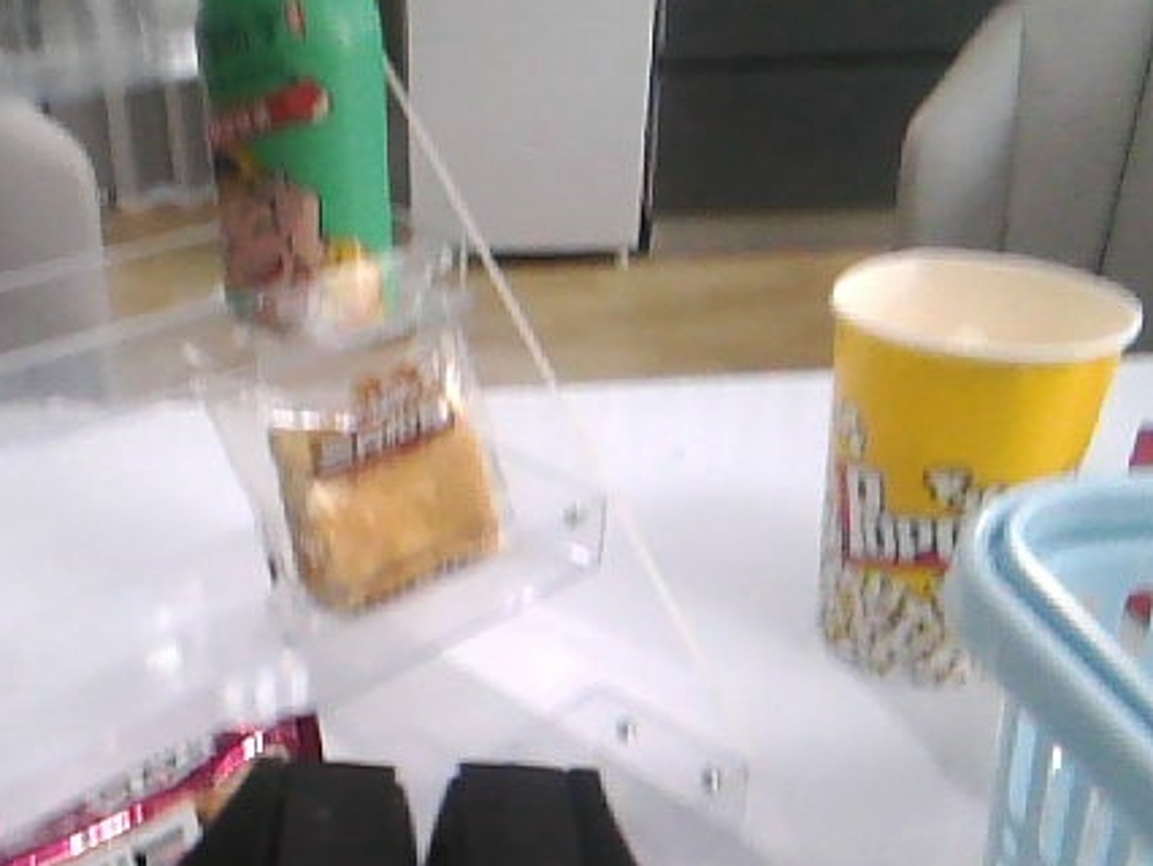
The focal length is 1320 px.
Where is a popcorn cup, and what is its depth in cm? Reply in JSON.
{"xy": [975, 358], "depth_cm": 51.0}
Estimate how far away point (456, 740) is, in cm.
59.7
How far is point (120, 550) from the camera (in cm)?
74.4
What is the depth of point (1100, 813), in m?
0.35
